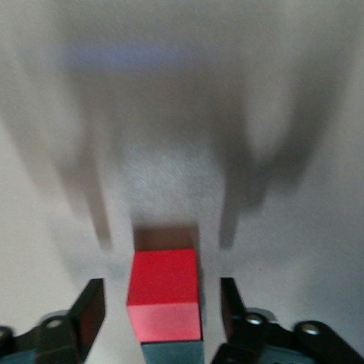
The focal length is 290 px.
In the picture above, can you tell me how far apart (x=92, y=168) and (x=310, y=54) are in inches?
4.23

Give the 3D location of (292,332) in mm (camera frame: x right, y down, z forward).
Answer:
(40, 54, 104)

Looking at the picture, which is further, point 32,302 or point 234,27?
point 32,302

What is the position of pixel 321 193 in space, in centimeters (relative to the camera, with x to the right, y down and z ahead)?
(7.3, 0.6, 15.3)

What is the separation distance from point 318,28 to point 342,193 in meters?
0.084

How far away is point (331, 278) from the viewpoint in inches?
7.57

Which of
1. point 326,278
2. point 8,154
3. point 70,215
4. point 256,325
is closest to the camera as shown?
point 256,325

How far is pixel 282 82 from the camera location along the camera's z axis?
0.121 meters

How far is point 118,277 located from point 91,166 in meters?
0.083

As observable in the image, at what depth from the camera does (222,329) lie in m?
0.222

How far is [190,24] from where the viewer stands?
0.109m

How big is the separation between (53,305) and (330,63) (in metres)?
0.219

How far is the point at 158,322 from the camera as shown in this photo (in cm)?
14.4

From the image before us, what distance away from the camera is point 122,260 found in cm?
17.9

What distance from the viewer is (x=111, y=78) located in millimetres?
119

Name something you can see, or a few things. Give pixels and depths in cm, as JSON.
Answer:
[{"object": "red cube", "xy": [165, 292], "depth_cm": 14.4}]

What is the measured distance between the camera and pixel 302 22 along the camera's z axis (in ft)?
0.356

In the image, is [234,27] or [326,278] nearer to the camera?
[234,27]
